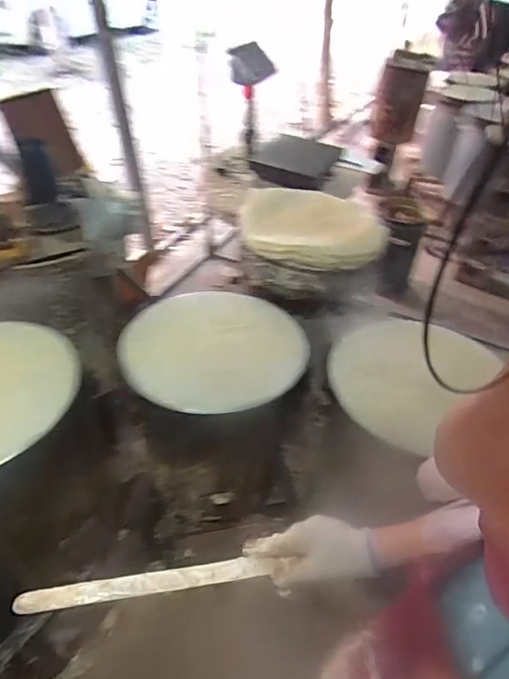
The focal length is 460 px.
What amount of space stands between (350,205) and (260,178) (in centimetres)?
57.8

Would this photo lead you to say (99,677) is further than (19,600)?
Yes

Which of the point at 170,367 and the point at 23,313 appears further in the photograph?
the point at 23,313

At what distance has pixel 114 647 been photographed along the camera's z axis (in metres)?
1.25

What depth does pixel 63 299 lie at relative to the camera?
115.6cm

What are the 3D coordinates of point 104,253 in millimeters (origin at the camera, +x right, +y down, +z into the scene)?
(-379, -217, 1153)

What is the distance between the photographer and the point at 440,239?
255.0 cm

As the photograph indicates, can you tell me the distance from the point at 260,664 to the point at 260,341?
945mm

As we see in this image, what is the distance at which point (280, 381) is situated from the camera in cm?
89.6

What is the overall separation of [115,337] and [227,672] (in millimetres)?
973

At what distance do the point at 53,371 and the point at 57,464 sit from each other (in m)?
0.19

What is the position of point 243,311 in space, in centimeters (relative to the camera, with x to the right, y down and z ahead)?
(-2.5, -6.6, 109.8)

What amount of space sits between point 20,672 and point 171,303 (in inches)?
39.49

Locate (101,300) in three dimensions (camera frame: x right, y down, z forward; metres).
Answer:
(-0.407, -0.104, 1.214)

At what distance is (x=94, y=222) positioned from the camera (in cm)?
115.3

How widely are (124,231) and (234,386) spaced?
57.4 cm

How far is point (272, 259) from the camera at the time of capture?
115.9 cm

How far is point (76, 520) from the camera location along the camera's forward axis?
3.208 feet

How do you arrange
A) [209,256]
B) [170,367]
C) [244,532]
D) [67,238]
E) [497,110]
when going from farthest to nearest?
[209,256] > [497,110] > [244,532] > [67,238] > [170,367]

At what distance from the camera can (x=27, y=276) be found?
42.15 inches

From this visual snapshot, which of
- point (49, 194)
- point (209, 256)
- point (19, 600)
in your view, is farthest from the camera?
point (209, 256)

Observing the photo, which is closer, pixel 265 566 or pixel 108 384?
pixel 265 566

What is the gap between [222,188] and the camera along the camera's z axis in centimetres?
180.3
